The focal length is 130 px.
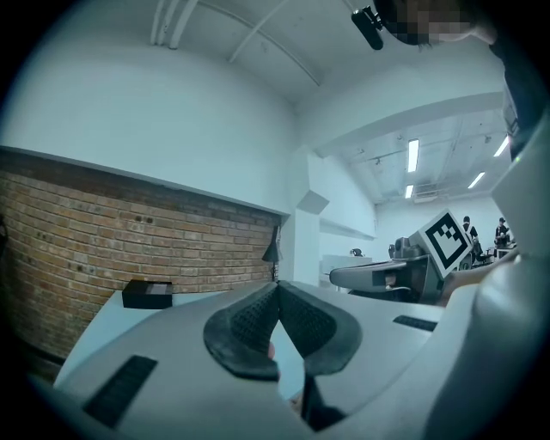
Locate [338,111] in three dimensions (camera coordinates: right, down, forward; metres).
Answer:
(0.653, -1.128, 1.073)

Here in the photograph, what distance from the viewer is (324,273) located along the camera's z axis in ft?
5.091

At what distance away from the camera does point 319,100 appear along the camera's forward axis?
127.6 cm

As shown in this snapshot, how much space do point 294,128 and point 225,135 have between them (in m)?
1.029

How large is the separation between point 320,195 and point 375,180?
3.347 m

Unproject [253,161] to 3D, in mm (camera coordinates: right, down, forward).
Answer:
(-184, -466, 1011)

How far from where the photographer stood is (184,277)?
69.3 cm

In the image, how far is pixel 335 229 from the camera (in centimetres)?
217.2

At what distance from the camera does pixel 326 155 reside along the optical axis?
53.70 inches

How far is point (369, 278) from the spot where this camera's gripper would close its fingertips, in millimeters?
110

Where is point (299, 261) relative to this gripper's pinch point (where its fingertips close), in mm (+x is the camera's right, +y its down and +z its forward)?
(203, 347, 1032)

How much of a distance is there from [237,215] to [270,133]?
87.9 cm

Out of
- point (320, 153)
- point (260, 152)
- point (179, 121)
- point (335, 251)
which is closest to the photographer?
point (179, 121)

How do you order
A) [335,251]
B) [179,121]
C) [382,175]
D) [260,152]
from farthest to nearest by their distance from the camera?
[382,175]
[335,251]
[260,152]
[179,121]

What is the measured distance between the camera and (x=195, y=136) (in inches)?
27.71

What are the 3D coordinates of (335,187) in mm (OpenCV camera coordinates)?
(976, -495, 2012)

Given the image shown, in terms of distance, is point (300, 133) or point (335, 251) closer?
point (300, 133)

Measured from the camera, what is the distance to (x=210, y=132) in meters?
0.776

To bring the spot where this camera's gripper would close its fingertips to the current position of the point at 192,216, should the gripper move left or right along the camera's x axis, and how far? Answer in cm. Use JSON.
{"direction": "left", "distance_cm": 57.1}

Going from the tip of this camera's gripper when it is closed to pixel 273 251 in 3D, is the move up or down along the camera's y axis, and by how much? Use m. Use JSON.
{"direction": "down", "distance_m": 0.170}

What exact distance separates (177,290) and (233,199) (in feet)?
2.356

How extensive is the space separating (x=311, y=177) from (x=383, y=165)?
111.55 inches

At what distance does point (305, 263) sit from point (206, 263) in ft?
2.811

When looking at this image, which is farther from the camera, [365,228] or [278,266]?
[365,228]

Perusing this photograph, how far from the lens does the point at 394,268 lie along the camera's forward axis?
118mm

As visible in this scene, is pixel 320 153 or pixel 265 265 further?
pixel 320 153

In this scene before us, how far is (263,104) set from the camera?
3.823 feet
